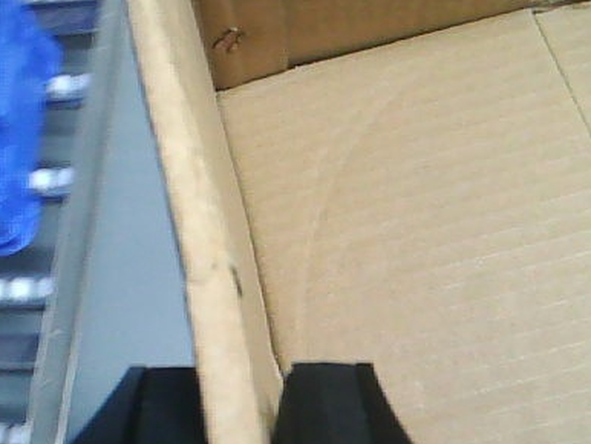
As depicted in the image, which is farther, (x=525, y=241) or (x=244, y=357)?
(x=525, y=241)

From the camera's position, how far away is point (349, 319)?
0.929 feet

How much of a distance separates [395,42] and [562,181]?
9.1 centimetres

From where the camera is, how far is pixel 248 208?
0.977 feet

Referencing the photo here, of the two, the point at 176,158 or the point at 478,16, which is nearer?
the point at 176,158

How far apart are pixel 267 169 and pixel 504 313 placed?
109mm

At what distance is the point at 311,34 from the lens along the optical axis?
314mm

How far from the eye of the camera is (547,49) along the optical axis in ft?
1.09

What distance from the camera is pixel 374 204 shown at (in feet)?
1.01

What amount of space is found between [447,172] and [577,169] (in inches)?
2.02

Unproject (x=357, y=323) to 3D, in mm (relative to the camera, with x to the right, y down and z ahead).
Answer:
(23, 37, 282)

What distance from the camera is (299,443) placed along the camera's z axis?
0.294 ft

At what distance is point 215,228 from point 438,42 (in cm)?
25.6

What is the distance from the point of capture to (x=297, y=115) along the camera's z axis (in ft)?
1.07

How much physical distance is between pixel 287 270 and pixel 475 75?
4.70 inches

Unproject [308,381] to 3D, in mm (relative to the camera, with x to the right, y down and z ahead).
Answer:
(2, 21, 101)

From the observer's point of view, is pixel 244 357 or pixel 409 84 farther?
pixel 409 84

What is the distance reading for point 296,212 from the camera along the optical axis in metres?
0.31

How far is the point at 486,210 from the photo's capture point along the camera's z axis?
312 millimetres

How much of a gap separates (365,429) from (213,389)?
19 millimetres

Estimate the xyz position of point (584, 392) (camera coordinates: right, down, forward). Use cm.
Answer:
(10.0, 5.9, 27.5)
